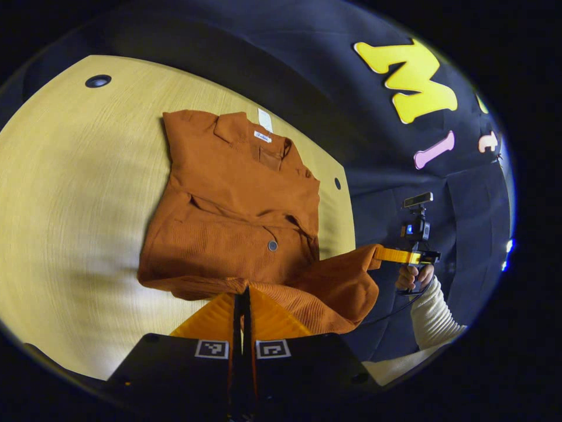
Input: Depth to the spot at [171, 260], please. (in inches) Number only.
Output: 7.5
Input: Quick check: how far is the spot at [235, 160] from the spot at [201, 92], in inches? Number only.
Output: 8.0
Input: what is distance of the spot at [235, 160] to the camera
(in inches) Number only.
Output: 12.2
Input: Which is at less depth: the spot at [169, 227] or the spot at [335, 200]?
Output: spot at [169, 227]
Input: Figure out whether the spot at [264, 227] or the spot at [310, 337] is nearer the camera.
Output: spot at [310, 337]
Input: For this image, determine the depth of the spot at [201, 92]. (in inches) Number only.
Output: 11.6
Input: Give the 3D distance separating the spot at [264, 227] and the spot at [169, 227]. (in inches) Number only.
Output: 6.3
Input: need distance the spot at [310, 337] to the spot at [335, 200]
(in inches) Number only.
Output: 23.8
